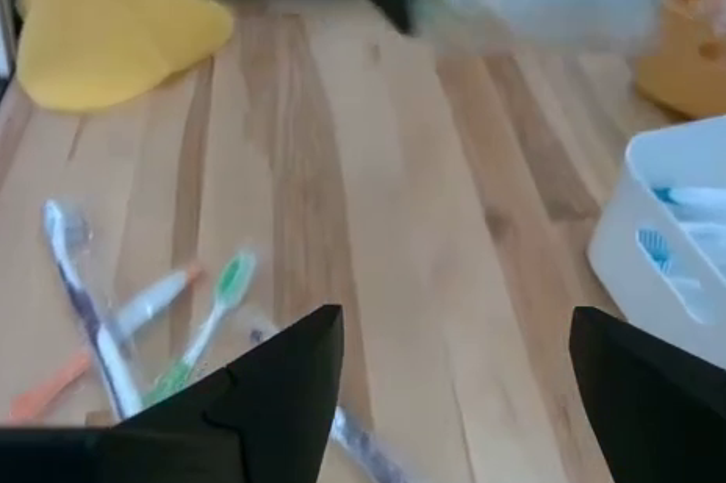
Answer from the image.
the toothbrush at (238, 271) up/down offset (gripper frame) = Down 0.063 m
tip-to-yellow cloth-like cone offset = Left 0.215 m, up 0.071 m, forward 0.292 m
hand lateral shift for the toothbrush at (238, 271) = Left 0.109 m
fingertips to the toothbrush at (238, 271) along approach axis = 0.170 m
